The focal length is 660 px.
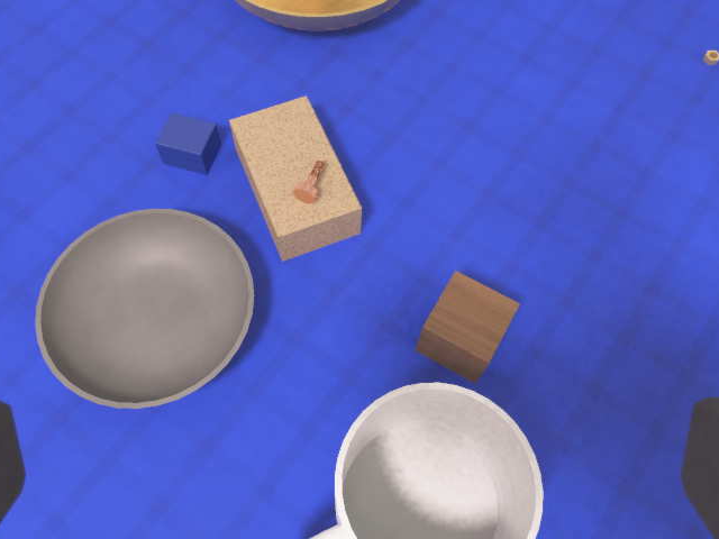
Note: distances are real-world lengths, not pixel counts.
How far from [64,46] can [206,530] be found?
0.365m

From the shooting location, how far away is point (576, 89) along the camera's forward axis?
0.481 metres

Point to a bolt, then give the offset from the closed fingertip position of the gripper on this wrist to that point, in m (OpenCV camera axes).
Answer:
(308,186), offset (-0.028, -0.075, 0.280)

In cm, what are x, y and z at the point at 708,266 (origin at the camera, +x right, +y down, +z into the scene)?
(21.9, -0.2, 42.0)

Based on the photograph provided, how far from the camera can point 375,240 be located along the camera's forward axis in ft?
1.383

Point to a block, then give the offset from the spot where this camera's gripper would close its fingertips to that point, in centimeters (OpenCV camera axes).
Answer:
[466,327], offset (6.0, 0.4, 25.3)

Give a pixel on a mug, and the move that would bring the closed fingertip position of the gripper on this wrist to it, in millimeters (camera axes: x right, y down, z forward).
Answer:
(436, 469), offset (43, 82, 254)

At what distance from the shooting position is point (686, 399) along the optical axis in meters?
0.382

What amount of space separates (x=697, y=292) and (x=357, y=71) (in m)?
0.273

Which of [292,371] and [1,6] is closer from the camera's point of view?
[292,371]

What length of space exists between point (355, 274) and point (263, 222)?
7.0cm

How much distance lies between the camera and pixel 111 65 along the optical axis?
1.574 ft

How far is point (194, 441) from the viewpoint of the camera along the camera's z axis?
0.363 meters

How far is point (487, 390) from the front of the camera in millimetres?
381

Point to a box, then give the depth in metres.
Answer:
(287, 162), 0.406 metres

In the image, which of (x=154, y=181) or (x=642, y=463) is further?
(x=154, y=181)

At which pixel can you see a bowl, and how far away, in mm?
(144, 308), 392 mm

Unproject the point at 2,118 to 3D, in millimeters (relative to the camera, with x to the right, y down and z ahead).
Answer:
(-252, -107, 456)

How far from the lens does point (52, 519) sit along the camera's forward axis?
34.3 cm

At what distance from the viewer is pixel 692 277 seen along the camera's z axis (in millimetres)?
416

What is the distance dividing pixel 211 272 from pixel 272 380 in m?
0.077

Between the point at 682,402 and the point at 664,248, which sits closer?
the point at 682,402

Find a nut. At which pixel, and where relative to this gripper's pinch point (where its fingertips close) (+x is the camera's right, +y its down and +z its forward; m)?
(712, 55), offset (0.264, -0.185, 0.393)
